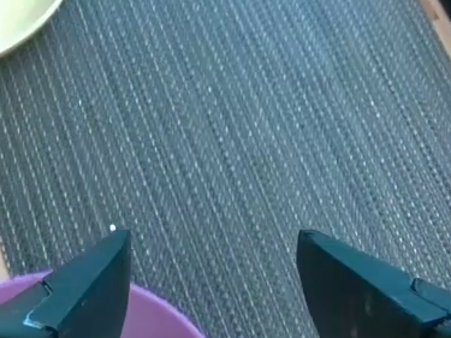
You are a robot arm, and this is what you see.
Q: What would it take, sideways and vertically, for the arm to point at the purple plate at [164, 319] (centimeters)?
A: left by 2.3cm, down by 8.7cm
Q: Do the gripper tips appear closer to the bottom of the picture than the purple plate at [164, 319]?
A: no
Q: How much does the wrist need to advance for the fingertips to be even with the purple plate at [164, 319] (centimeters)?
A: approximately 7.9cm
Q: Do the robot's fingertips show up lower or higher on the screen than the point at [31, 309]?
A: higher
